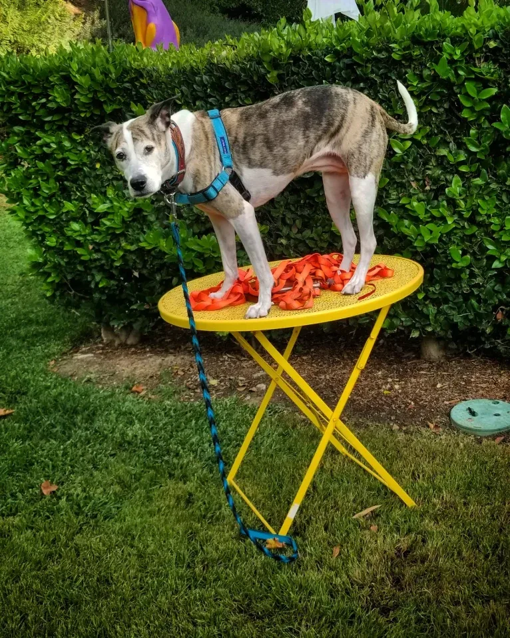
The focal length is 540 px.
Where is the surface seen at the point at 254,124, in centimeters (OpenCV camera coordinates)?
(0, -93, 261)

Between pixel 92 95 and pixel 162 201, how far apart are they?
0.97 metres

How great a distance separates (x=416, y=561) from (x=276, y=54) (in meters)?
3.20

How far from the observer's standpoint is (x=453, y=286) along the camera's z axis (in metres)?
3.86

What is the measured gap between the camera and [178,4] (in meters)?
16.9

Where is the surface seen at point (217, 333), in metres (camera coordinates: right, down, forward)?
(-0.34, 0.14, 4.93)

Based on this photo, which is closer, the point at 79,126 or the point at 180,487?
the point at 180,487

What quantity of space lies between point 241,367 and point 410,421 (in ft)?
5.04

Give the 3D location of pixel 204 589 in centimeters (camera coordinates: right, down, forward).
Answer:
(-22, 117, 235)

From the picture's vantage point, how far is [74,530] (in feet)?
9.00

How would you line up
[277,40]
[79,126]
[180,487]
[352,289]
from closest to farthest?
1. [352,289]
2. [180,487]
3. [277,40]
4. [79,126]

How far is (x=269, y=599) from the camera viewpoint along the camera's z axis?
226 cm

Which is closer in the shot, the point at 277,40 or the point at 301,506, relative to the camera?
the point at 301,506

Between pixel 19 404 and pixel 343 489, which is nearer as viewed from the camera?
pixel 343 489

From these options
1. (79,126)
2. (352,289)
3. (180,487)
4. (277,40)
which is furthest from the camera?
(79,126)

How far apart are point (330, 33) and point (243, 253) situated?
167 centimetres

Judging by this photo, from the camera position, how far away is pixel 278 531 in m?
2.71

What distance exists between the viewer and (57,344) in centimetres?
517

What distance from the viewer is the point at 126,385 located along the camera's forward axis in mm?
4332

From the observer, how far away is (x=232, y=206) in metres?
2.44

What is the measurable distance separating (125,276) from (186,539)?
273cm

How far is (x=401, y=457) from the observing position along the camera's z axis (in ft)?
10.3

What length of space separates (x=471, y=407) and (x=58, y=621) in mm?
2675
